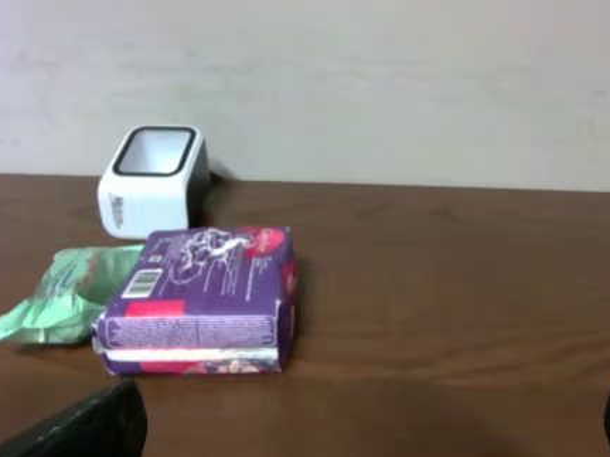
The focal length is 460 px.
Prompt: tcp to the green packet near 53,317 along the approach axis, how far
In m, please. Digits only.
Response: 0.193

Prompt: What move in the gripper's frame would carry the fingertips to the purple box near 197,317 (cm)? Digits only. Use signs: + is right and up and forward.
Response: (-10.9, -8.6, 17.4)

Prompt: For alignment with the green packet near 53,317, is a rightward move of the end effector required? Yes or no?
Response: no

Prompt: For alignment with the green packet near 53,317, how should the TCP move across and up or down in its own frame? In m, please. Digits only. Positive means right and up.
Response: (-0.218, -0.100)

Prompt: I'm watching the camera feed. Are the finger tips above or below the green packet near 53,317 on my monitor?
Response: below

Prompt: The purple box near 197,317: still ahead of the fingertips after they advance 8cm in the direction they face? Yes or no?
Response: yes

